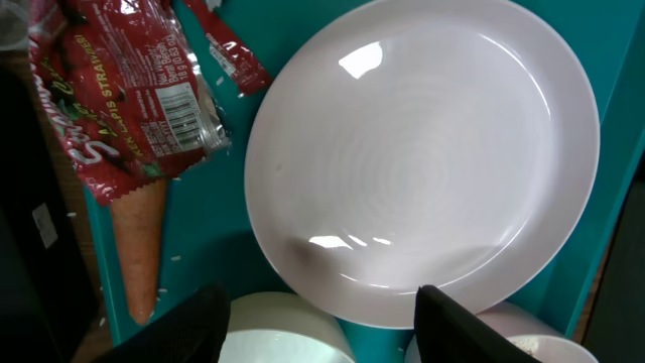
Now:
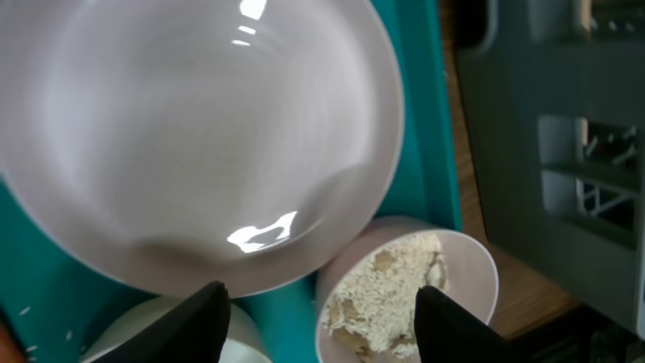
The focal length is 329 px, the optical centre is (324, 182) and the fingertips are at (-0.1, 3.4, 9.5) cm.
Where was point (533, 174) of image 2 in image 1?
out of view
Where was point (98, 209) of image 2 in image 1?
[283, 199]
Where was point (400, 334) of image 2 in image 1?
out of view
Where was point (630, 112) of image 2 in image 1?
out of view
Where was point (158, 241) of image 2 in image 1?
[307, 246]
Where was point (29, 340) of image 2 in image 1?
[165, 283]
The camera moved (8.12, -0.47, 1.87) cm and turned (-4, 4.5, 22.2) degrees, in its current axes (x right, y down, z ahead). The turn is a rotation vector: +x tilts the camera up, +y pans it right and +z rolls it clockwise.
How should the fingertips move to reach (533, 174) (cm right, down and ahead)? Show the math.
In image 1: out of view, so can't triangulate
Depth by eye: about 18.4 cm
Right of the camera: about 11.9 cm
Down from the camera: about -0.4 cm
Offset = (right, down, depth) - fingertips = (11.9, -0.4, 18.4) - (-0.1, 3.4, 9.5) = (12.0, -3.8, 8.9) cm
Between the fingers? no
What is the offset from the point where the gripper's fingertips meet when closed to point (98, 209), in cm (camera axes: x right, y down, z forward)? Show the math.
In image 1: (283, 199)
Lens distortion: small
Corrected for the turn = (283, 199) rotated by (4, -4.5, -22.2) degrees = (262, 196)
Shift in x = 262 - 98 = 164 px
Pixels from centre = 262 - 324 = -62 px
Depth = (focal length * move right - pixels from centre * move ahead) / shift = (329 * 8.12 - (-62) * 1.87) / 164 = (2671.48 - (-115.94)) / 164 = 2787.42 / 164 = 17.0 cm
Right of the camera = (x - centre x) * depth / focal length = (98 - 324) * 17.0 / 329 = -11.7 cm
Down from the camera = (y - centre y) * depth / focal length = (209 - 182) * 17.0 / 329 = 1.4 cm
Offset = (right, down, depth) - fingertips = (-11.7, 1.4, 17.0) - (-0.1, 3.4, 9.5) = (-11.6, -2.0, 7.5) cm
Between the fingers? no
